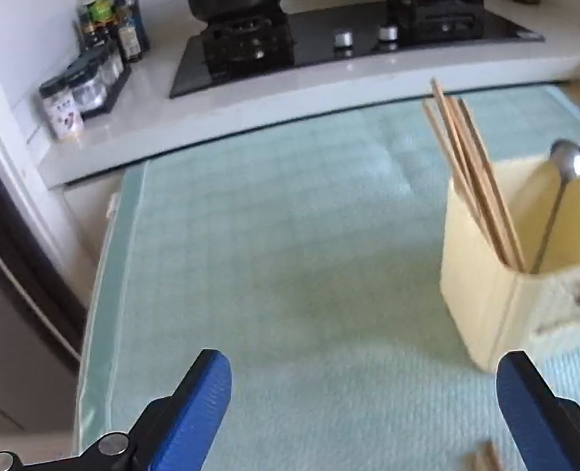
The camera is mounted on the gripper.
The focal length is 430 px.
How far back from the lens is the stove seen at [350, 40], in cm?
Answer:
Approximately 74.3 cm.
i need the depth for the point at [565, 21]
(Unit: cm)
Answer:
Approximately 82.7 cm.
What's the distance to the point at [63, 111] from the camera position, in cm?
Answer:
Approximately 66.6 cm.
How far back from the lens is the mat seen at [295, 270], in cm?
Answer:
Approximately 45.4 cm.
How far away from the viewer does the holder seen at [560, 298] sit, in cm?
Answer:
Approximately 24.9 cm.
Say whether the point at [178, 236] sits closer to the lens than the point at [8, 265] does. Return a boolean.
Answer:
True
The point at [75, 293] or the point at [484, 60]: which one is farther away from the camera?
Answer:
The point at [75, 293].
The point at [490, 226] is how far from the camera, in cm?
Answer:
Approximately 32.2 cm.
